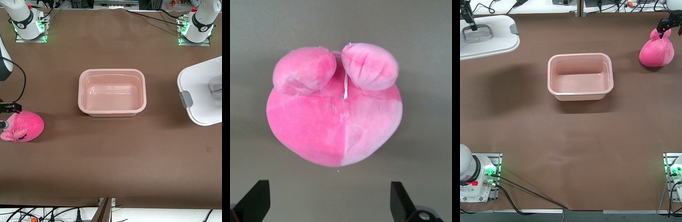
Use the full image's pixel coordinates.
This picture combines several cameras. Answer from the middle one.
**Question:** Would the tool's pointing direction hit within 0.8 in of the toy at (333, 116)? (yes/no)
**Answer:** No

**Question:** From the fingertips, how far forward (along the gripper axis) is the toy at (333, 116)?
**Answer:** 60 mm along the approach axis.

